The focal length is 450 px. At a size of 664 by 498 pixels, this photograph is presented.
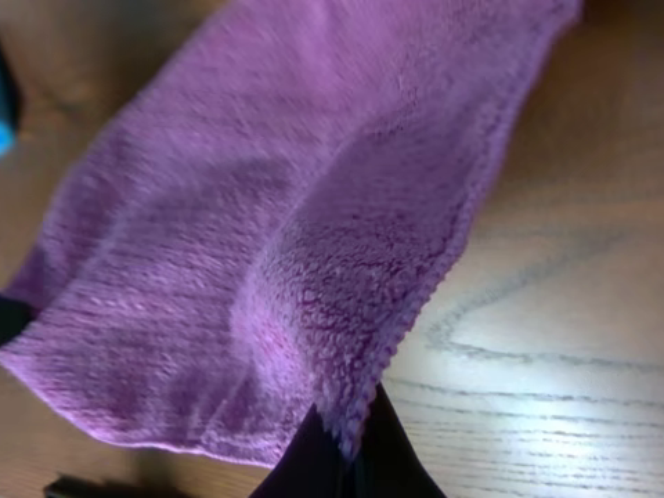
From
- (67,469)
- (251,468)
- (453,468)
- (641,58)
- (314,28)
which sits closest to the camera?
(641,58)

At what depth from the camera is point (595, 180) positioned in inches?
7.74

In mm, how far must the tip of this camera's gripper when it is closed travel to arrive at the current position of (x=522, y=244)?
158

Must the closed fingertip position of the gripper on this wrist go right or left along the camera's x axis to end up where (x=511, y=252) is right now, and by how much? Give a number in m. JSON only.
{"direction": "right", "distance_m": 0.087}

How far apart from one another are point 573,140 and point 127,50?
1.079ft

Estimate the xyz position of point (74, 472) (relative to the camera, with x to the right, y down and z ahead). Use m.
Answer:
(-0.308, 0.267, 0.545)

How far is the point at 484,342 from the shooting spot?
23.8 cm

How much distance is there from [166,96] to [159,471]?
1.172ft

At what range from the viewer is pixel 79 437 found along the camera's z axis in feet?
1.711

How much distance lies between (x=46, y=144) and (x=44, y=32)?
0.102 m

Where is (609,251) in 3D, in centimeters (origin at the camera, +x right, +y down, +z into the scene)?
(12.6, 0.1, 19.8)

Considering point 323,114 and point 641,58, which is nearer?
point 641,58

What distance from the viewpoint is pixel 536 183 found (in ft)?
0.691

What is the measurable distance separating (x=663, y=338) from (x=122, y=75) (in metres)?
0.401

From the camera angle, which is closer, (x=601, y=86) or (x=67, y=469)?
(x=601, y=86)

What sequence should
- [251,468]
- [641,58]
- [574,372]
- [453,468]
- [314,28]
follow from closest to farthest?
[641,58]
[574,372]
[314,28]
[453,468]
[251,468]

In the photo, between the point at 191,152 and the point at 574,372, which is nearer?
the point at 574,372

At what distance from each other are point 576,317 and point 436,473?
0.131 meters

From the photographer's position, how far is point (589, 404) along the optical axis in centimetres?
21.4

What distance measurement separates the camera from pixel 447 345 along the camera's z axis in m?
0.250

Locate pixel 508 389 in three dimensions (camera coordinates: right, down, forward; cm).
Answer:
(9.4, 7.5, 23.6)

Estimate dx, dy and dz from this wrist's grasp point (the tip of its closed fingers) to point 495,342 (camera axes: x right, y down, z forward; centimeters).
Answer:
(8.4, 1.5, 14.0)

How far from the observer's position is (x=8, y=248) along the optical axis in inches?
20.81

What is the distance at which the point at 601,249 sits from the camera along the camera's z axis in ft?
0.656

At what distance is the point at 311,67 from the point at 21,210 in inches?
16.46

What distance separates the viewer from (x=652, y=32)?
6.92 inches

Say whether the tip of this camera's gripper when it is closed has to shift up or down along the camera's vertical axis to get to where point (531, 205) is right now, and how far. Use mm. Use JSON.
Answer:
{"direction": "up", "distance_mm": 56}
